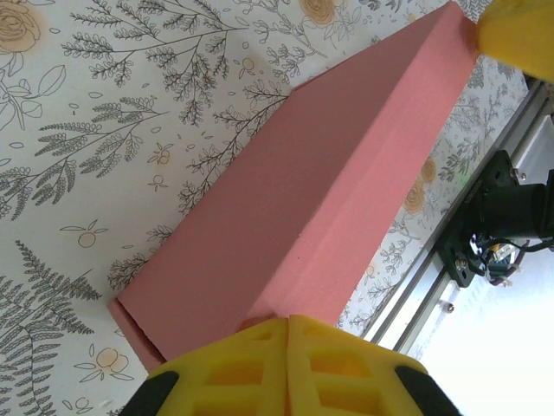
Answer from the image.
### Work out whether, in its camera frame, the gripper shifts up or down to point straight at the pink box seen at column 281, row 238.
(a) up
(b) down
(a)

